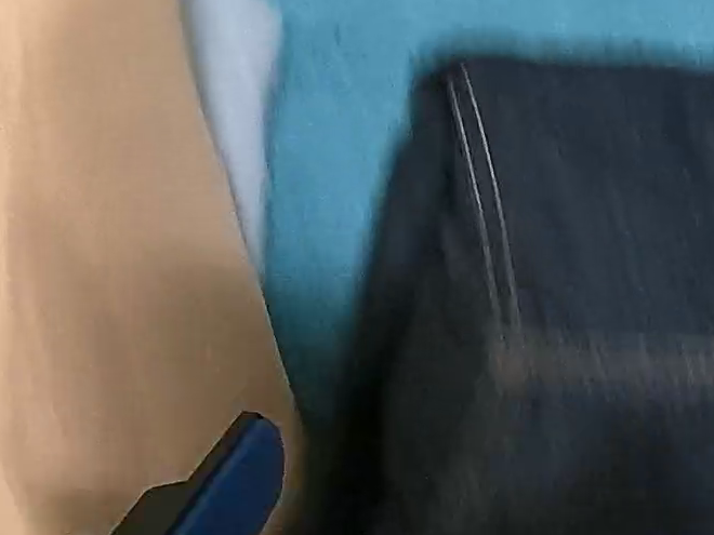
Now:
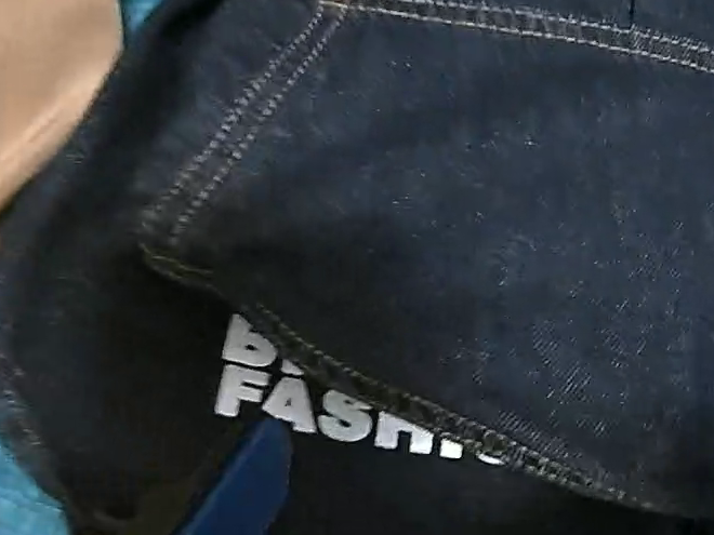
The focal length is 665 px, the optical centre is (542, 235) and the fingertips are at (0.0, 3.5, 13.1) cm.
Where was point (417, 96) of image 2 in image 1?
[596, 460]
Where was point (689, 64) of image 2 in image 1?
out of view
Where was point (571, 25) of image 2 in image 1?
out of view
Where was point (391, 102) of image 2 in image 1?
[575, 470]
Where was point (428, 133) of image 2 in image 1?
[611, 497]
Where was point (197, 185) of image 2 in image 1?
out of view
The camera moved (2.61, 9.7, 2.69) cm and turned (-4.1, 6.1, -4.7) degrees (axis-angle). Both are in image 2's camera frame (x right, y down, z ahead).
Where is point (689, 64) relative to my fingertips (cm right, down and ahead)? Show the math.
In image 1: out of view, so can't triangulate
Depth by eye ≈ 20.6 cm
Right of the camera ≈ 4.7 cm
Down from the camera ≈ -5.5 cm
Offset = (right, down, depth) − fingertips = (4.7, -5.5, 20.6) − (0.0, 3.5, 13.1) = (4.7, -9.0, 7.5) cm
Is that point where the fingertips would close? no
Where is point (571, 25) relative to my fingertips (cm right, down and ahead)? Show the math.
In image 1: out of view, so can't triangulate
Depth by eye ≈ 20.2 cm
Right of the camera ≈ 0.9 cm
Down from the camera ≈ -6.6 cm
Offset = (right, down, depth) − fingertips = (0.9, -6.6, 20.2) − (0.0, 3.5, 13.1) = (0.9, -10.1, 7.1) cm
Is that point where the fingertips would close? no
